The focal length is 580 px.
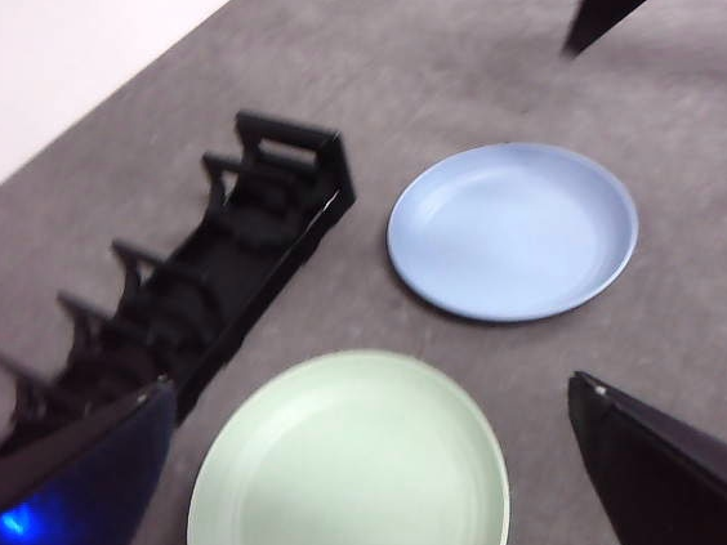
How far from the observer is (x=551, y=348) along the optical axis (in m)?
0.430

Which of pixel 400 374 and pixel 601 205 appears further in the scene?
pixel 601 205

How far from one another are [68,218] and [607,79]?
595mm

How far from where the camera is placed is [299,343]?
18.77 inches

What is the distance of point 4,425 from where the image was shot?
47.5 cm

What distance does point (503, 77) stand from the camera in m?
0.662

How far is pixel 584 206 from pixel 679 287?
0.345 ft

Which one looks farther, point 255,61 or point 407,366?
point 255,61

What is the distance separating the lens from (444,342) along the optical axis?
0.452 metres

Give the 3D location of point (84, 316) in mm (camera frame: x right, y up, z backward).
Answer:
(-210, -33, -446)

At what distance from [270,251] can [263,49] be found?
398 mm

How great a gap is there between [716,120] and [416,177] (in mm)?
287

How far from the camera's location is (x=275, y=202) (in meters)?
0.554

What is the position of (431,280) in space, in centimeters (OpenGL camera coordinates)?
(5.6, -0.6, -48.5)

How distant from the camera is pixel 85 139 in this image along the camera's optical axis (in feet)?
2.401

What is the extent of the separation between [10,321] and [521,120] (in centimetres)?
53.5

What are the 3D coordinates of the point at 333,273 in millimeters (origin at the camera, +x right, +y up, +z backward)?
(-27, -1, -519)

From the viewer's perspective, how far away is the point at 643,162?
1.758 ft

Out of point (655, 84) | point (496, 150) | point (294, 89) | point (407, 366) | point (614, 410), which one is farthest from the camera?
point (294, 89)

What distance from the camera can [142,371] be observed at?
453mm

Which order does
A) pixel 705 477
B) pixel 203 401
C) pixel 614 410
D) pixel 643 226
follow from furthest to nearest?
pixel 643 226
pixel 203 401
pixel 614 410
pixel 705 477

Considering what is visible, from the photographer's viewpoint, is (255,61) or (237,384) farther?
(255,61)

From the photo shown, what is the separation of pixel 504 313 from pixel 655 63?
0.373 m
